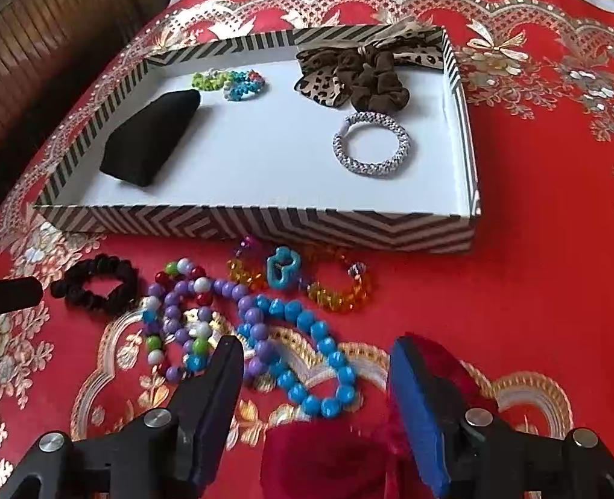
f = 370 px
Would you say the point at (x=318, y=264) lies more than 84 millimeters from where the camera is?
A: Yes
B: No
A
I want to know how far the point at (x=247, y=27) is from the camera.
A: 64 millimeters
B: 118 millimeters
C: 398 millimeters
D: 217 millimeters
C
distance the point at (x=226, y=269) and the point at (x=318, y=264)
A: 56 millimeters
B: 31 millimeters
A
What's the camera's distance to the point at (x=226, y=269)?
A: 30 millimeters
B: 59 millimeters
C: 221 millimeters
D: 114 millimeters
C
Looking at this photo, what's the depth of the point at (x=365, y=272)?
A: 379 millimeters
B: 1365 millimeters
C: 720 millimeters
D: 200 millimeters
D
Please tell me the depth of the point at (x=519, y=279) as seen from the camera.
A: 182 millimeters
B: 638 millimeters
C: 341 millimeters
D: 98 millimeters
A
